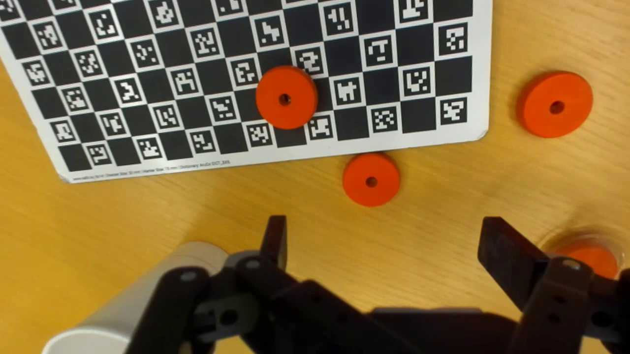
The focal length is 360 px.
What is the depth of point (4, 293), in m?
0.331
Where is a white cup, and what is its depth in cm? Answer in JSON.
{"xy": [116, 323], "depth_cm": 18.6}
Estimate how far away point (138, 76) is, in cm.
23.0
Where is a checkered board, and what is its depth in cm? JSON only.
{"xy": [136, 72], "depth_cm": 22.9}
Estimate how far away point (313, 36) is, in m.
0.206
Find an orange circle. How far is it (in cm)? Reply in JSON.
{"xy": [285, 90], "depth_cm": 21.0}
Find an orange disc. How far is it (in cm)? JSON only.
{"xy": [554, 106], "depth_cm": 20.7}
